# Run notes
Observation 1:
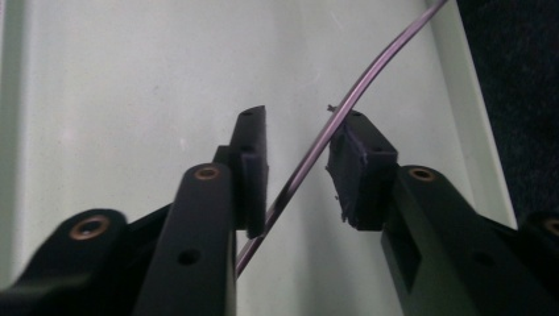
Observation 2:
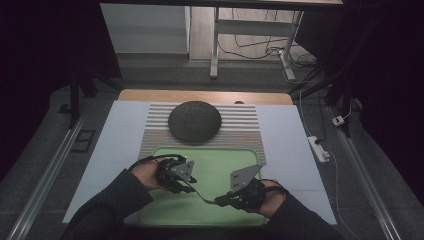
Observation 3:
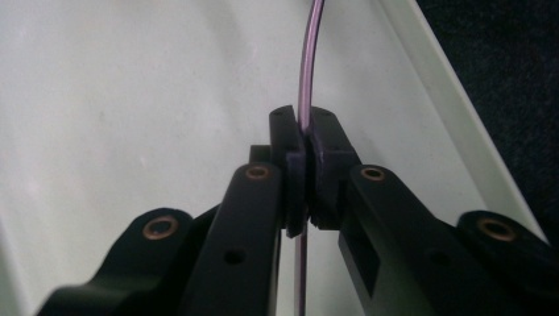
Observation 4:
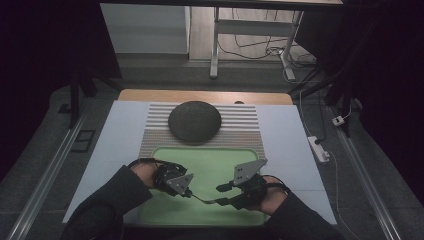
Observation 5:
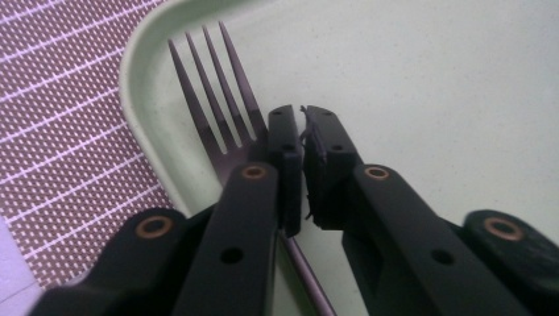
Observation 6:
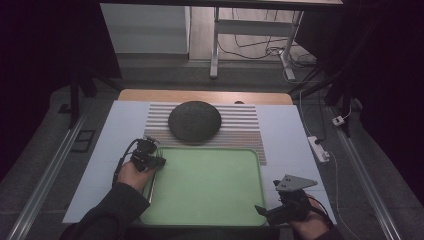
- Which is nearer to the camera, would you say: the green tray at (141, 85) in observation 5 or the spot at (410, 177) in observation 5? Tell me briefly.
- The green tray at (141, 85) in observation 5, it seems.
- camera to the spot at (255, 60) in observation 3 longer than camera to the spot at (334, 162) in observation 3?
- Yep.
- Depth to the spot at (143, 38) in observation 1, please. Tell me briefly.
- About 17.9 centimetres.
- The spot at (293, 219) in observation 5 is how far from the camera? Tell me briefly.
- I'd estimate 9.0 centimetres.
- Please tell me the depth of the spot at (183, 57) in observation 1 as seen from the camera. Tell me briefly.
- About 17.5 centimetres.
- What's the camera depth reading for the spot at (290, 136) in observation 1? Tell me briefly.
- Somewhere near 16.1 centimetres.
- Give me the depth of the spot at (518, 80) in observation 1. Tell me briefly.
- I'd say 15.3 centimetres.
